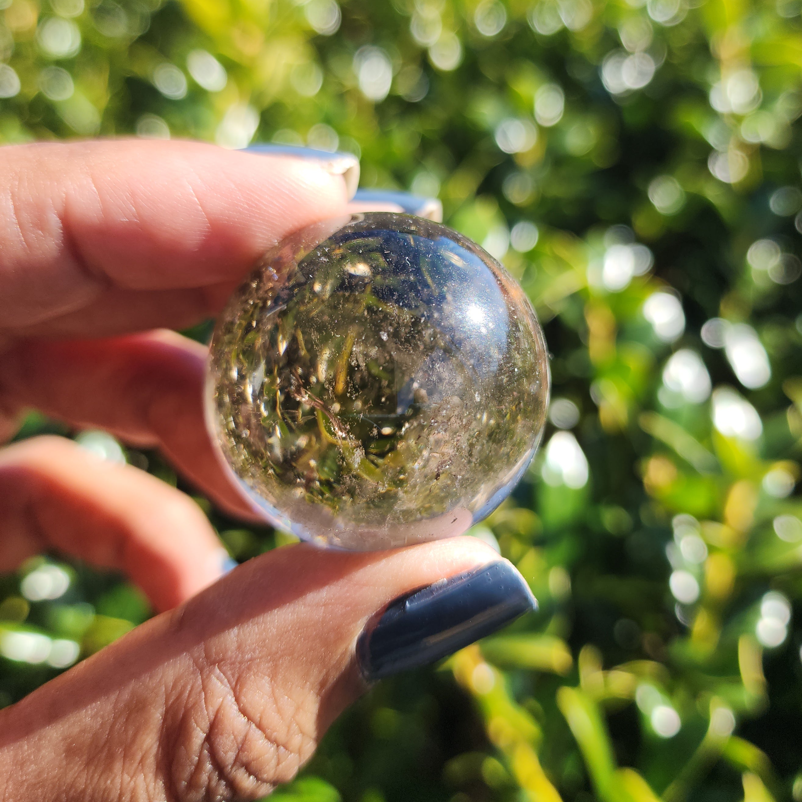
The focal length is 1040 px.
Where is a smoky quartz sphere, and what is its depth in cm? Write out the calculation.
Pixel: (379, 383)
Edge pixels: (220, 445), (534, 319)
Size in pixels = sqrt((534 - 220)^2 + (445 - 319)^2) = 338 px
Actual size: about 3.5 cm
Distance = focal length * actual size / size in pixels = 1040 * 3.5 / 338 = 10.8 cm
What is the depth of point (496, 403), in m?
0.108
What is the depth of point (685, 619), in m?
0.138
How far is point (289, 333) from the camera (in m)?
0.107
